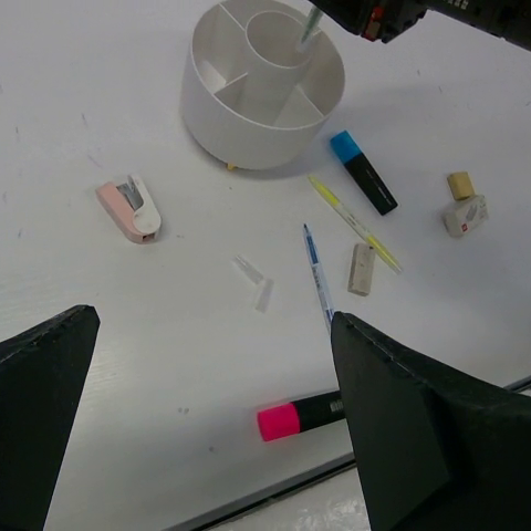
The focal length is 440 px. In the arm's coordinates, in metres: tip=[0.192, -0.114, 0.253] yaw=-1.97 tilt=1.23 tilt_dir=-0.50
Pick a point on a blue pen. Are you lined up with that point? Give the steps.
Blue pen: pixel (319, 276)
Going straight down, the gripper lands at: (148, 380)
Gap right in the image ≈ 0.164 m
Gap up in the image ≈ 0.107 m
Image right, in the arm's axes = (cos(yaw), sin(yaw)) = (cos(-1.97), sin(-1.97)) = (-0.389, -0.921)
Image up, in the arm's axes = (-sin(yaw), cos(yaw)) = (0.921, -0.389)
Move = gap right × image right + gap up × image up = 0.164 × (-0.389, -0.921) + 0.107 × (0.921, -0.389) = (0.035, -0.193) m
Goal = tip + move = (0.192, -0.114) + (0.035, -0.193) = (0.227, -0.307) m
Distance to move = √(0.035² + (-0.193)²) = 0.196 m
Lined up (within 0.02 m)? 0.196 ≥ 0.02, so no
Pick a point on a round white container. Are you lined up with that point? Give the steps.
Round white container: pixel (259, 96)
Going straight down, the gripper lands at: (148, 380)
Gap right in the image ≈ 0.077 m
Gap up in the image ≈ 0.248 m
Image right, in the arm's axes = (cos(yaw), sin(yaw)) = (cos(-1.97), sin(-1.97)) = (-0.389, -0.921)
Image up, in the arm's axes = (-sin(yaw), cos(yaw)) = (0.921, -0.389)
Move = gap right × image right + gap up × image up = 0.077 × (-0.389, -0.921) + 0.248 × (0.921, -0.389) = (0.198, -0.167) m
Goal = tip + move = (0.192, -0.114) + (0.198, -0.167) = (0.390, -0.281) m
Distance to move = √(0.198² + (-0.167)²) = 0.259 m
Lined up (within 0.02 m)? 0.259 ≥ 0.02, so no
